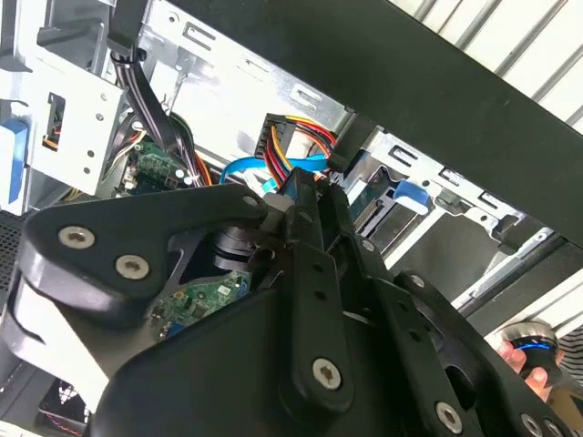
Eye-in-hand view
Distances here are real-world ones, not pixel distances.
Q1. How far is the spot at pixel (38,77) from the spot at pixel (397,289)? No need to be exact.
A1. 16 cm.

Q2. Not the pixel distance, the real one: how far is the spot at pixel (264,307) from the spot at pixel (83,370)? No need to be exact.
A2. 4 cm.

Q3. How far off is the spot at pixel (248,144) from whoever took this picture? No need to be exact.
A3. 33 cm.

Q4. How far away does the spot at pixel (38,77) sit from the point where this was shot? No need to be exact.
A4. 15 cm.

